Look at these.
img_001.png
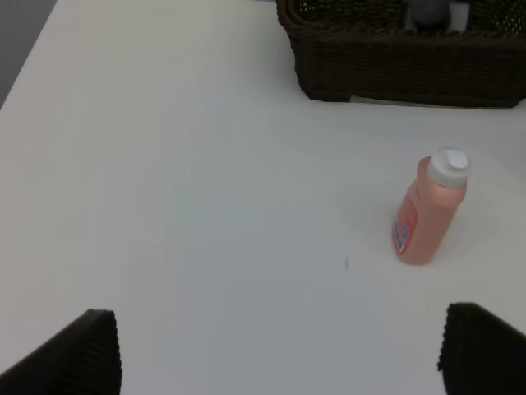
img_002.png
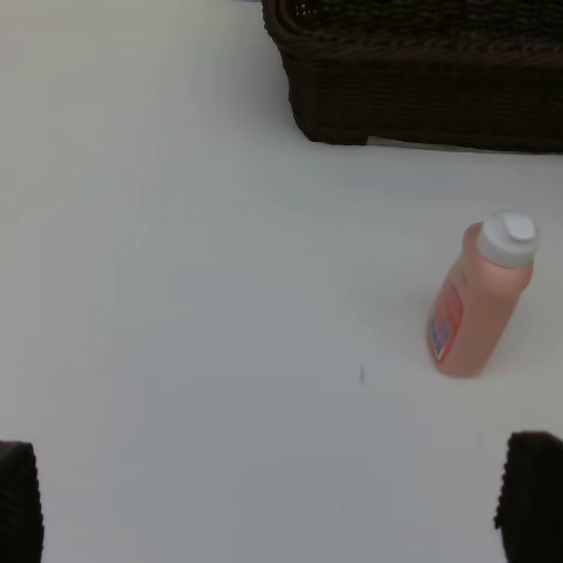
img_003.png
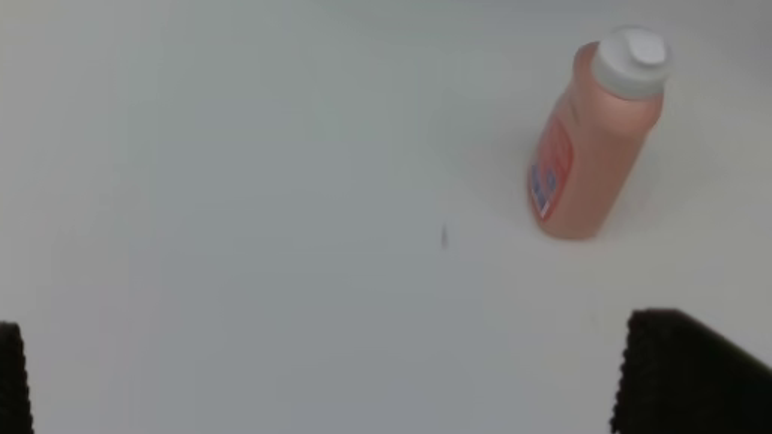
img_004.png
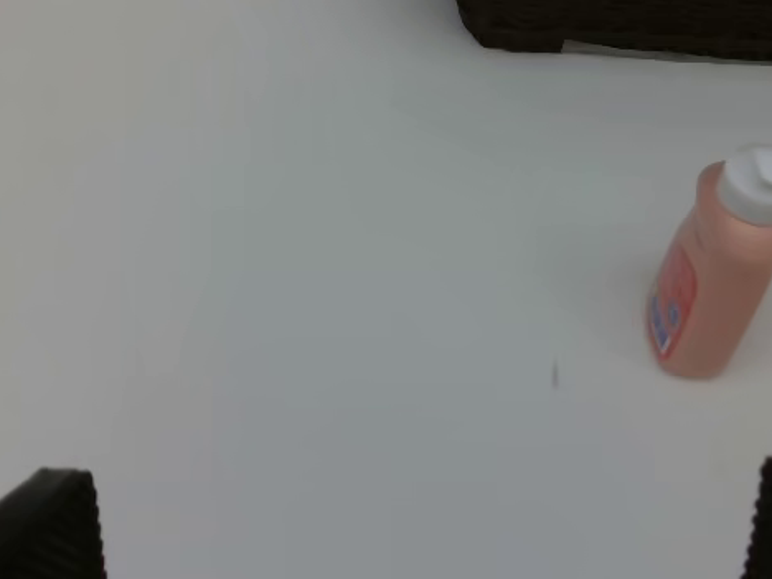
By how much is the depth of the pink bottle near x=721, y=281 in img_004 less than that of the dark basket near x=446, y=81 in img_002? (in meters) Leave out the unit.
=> 0.109
